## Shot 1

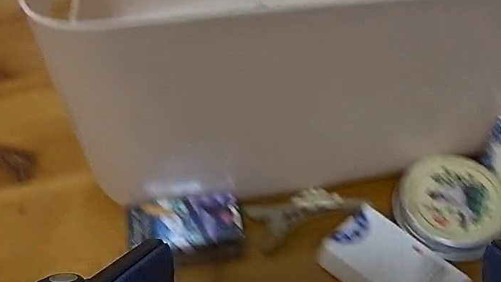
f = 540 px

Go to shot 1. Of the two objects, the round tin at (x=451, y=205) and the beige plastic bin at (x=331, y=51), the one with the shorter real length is the round tin.
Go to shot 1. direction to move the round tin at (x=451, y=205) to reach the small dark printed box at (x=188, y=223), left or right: left
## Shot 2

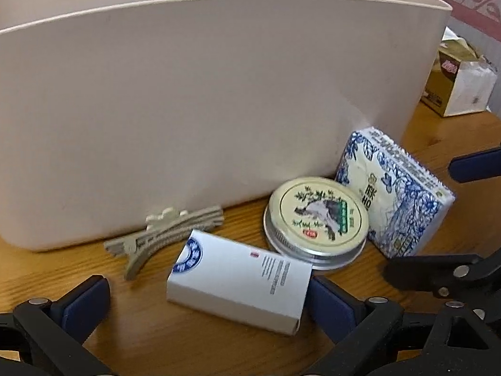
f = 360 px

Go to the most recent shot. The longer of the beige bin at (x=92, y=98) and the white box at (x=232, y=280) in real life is the beige bin.
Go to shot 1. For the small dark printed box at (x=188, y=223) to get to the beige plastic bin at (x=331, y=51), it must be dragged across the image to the right.
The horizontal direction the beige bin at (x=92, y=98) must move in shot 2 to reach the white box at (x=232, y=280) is right.
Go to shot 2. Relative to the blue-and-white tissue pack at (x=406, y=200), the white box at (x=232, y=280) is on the left in the image.
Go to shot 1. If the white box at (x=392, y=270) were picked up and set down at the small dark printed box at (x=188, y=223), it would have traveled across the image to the left.
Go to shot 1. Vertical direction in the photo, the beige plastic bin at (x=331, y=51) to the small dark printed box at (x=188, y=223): down.
